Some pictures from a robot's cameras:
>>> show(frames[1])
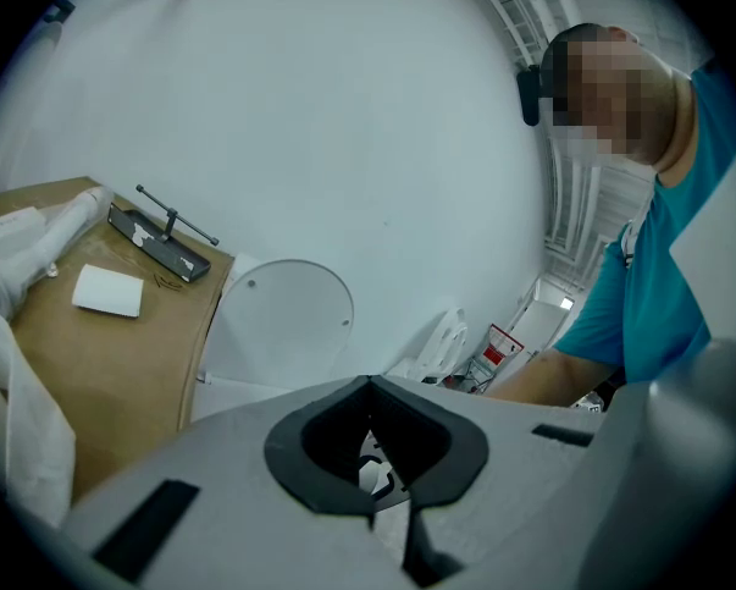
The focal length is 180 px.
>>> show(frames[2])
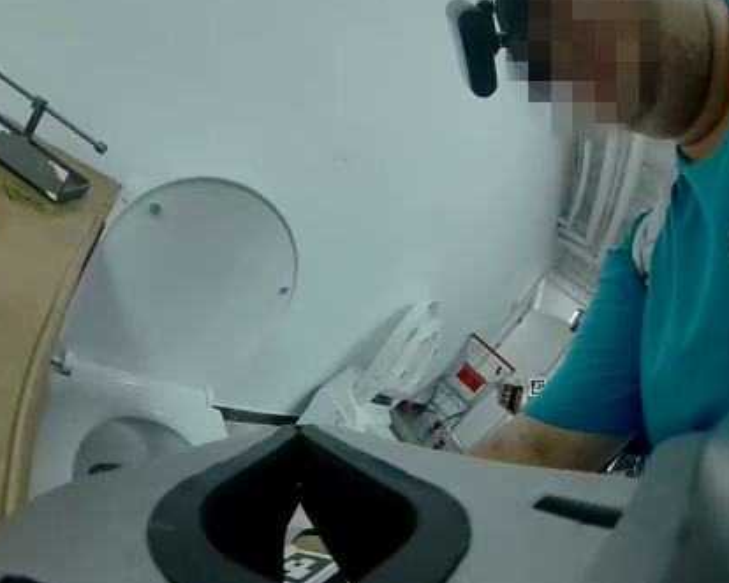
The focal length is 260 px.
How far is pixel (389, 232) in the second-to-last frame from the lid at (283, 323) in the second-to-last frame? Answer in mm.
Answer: 533
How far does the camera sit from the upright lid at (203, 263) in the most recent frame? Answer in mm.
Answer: 365
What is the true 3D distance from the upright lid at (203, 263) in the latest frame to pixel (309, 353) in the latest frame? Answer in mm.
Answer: 757
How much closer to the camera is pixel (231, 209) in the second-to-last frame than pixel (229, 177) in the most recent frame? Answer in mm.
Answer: 92
